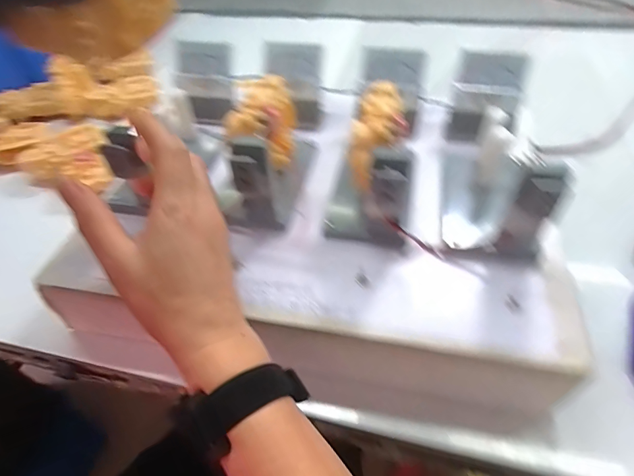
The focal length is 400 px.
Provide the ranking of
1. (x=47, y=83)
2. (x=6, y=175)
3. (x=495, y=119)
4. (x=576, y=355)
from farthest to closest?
(x=47, y=83) > (x=6, y=175) > (x=495, y=119) > (x=576, y=355)

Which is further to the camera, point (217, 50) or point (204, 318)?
point (217, 50)

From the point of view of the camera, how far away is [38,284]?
0.995ft

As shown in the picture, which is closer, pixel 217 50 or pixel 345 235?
pixel 345 235

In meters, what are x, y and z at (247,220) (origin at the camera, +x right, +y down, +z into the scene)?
(-0.057, -0.014, 0.328)

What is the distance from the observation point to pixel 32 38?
0.752 feet

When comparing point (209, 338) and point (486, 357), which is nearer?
point (209, 338)

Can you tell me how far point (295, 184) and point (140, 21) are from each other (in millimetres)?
166

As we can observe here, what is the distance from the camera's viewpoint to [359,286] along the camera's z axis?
0.287m

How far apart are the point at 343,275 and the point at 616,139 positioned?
44.1 cm

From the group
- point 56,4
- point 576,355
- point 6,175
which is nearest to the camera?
point 56,4

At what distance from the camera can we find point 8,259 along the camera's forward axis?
1.567ft

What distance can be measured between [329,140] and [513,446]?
1.009ft

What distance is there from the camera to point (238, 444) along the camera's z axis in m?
0.201

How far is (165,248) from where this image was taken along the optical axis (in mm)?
224

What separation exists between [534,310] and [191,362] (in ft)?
0.721

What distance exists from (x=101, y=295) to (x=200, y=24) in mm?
619

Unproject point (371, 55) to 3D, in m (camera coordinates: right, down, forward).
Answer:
(0.051, -0.170, 0.373)

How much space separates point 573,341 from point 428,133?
238mm

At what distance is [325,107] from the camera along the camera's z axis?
42.7cm

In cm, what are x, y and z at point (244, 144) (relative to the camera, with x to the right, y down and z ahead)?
(-4.9, -6.4, 27.4)

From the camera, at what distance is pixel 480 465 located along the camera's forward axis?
11.12 inches

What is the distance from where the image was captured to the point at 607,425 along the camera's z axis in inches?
11.22
